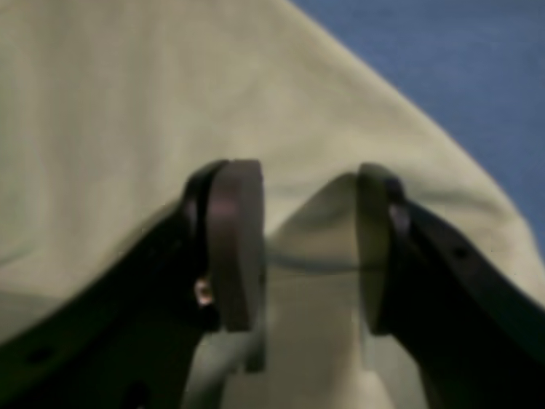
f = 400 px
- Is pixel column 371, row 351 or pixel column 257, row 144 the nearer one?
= pixel column 371, row 351
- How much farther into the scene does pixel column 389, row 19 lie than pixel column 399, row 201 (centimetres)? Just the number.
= 4.5
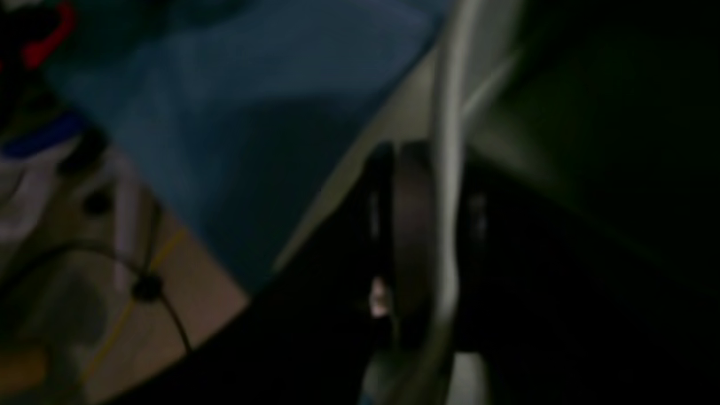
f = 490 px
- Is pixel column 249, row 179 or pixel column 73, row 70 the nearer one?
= pixel column 249, row 179
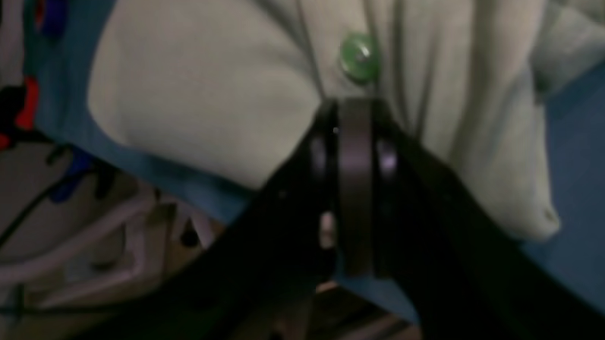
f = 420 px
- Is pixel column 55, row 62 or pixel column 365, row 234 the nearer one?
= pixel column 365, row 234
